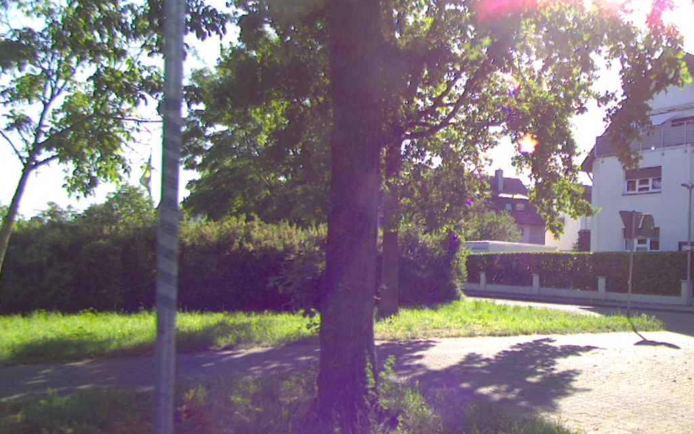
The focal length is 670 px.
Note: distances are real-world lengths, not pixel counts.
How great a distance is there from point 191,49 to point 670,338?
1224cm

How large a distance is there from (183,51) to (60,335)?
28.4 ft

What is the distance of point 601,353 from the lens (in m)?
9.67

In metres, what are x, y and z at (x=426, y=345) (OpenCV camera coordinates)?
(1.23, 1.90, 10.09)

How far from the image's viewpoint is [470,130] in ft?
51.7

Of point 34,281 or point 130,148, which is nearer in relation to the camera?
point 130,148

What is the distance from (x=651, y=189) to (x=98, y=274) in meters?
24.1

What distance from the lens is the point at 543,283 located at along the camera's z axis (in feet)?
106

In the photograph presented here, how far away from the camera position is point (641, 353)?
9.69 m

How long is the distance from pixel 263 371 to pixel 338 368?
88 centimetres

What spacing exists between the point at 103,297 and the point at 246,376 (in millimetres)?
11266

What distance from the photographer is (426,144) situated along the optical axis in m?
13.3

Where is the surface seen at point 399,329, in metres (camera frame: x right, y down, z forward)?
(0.93, 1.88, 11.50)

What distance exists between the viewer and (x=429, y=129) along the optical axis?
1355cm

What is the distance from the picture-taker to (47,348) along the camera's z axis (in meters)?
8.52

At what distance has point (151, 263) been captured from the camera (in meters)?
17.9

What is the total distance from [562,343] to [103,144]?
25.9 feet

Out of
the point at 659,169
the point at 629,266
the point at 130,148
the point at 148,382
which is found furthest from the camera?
the point at 659,169

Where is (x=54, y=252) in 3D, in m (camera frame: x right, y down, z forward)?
(-7.08, 0.88, 17.54)

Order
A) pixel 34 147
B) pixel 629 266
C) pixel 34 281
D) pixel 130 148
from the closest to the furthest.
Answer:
pixel 130 148, pixel 34 147, pixel 34 281, pixel 629 266

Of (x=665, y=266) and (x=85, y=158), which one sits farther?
(x=665, y=266)

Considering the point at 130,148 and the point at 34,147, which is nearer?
the point at 130,148

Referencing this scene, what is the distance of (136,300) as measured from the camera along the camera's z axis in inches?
698
